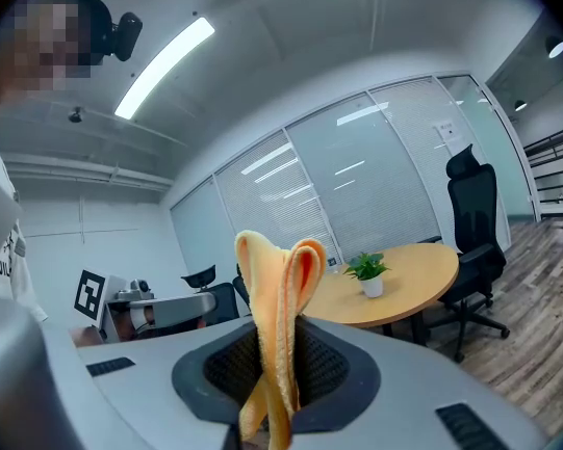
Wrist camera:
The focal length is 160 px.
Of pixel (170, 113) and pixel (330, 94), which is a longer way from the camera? pixel (170, 113)
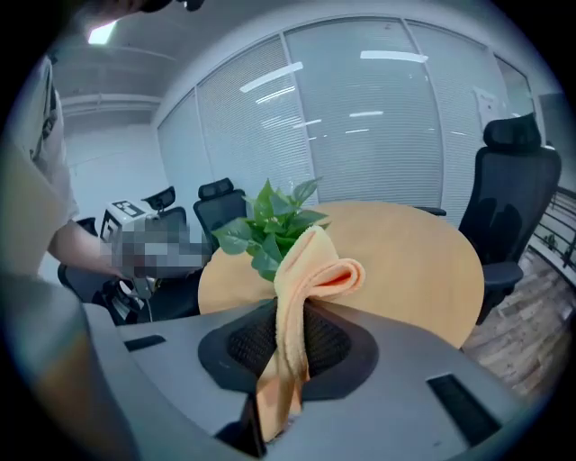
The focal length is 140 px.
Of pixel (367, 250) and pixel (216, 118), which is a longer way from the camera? pixel (216, 118)
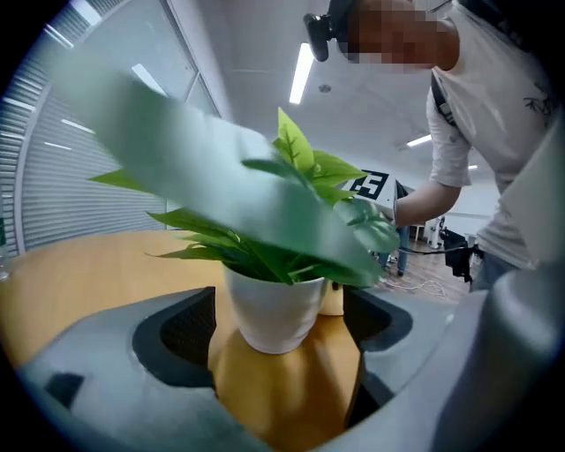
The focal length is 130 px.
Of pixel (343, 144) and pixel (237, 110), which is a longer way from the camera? pixel (343, 144)
